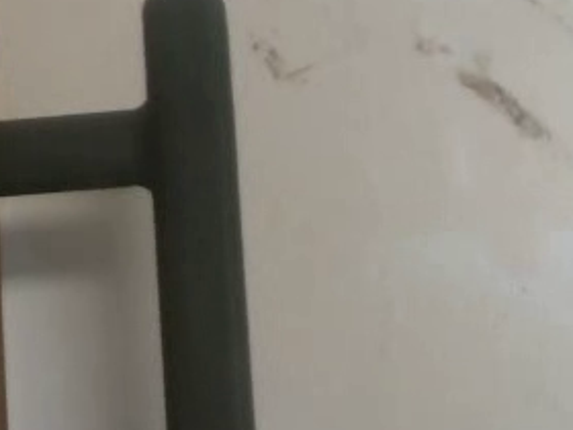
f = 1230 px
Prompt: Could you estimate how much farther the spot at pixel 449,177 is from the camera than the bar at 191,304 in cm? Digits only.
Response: 7

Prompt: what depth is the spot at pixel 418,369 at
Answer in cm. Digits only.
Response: 27

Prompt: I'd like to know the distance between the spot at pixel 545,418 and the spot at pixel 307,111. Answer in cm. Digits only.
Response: 8

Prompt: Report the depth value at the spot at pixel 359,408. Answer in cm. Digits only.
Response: 27

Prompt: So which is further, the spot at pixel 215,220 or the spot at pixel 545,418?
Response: spot at pixel 545,418

